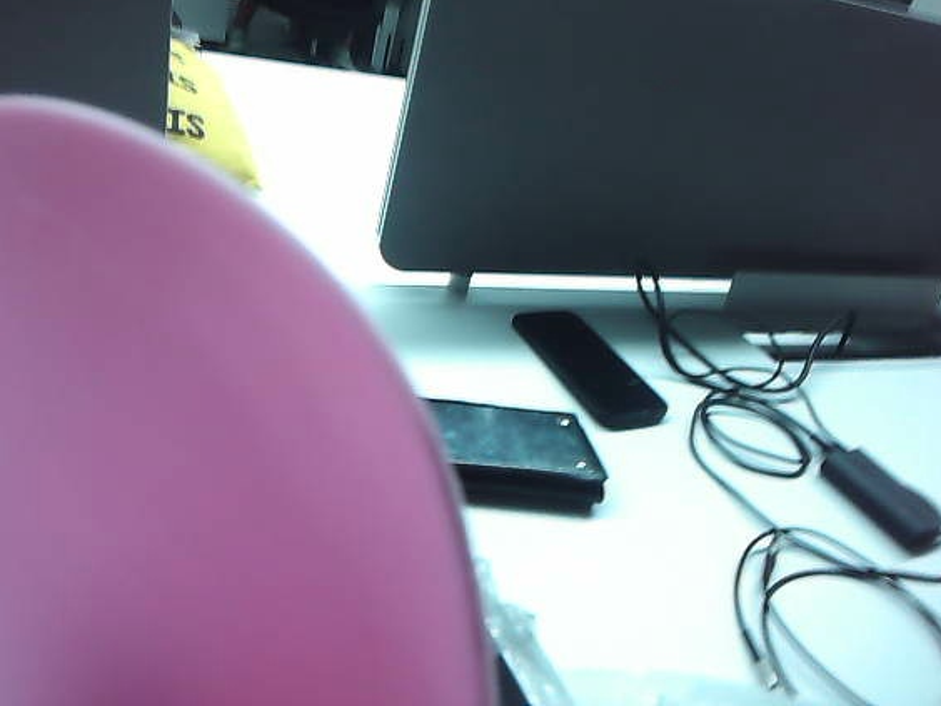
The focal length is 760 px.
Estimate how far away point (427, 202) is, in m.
0.711
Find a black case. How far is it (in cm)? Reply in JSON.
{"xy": [518, 456], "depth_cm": 54.7}
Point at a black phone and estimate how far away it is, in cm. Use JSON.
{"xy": [599, 379], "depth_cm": 68.6}
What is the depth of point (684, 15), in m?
0.691
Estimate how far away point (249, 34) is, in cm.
364.1
